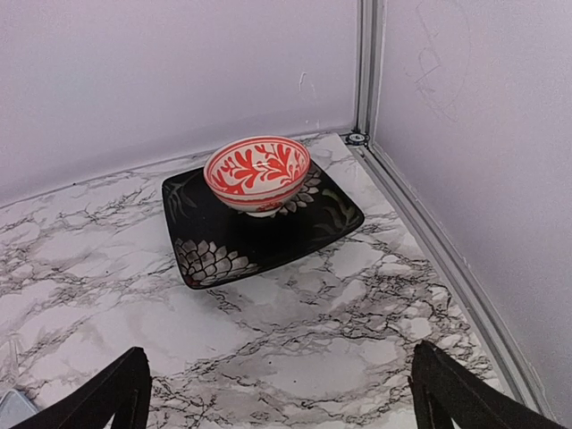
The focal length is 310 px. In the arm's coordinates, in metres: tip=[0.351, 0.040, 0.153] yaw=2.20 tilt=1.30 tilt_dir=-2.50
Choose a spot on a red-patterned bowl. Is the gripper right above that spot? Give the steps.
Red-patterned bowl: at (257, 172)
Spot straight below the gripper: (294, 428)
Gap right in the image ≈ -0.032 m
Gap up in the image ≈ 0.278 m
Image right, in the arm's axes = (cos(yaw), sin(yaw)) = (cos(2.20), sin(2.20)) = (-0.589, 0.808)
Image up, in the arm's axes = (-sin(yaw), cos(yaw)) = (-0.808, -0.589)
Move = gap right · image right + gap up · image up = -0.032 · (-0.589, 0.808) + 0.278 · (-0.808, -0.589) = (-0.206, -0.190) m
Target = tip + move = (0.351, 0.040) + (-0.206, -0.190) = (0.145, -0.150) m
Distance to move = √((-0.206)² + (-0.190)²) = 0.280 m
Lined up (within 0.02 m)? 0.280 ≥ 0.02, so no
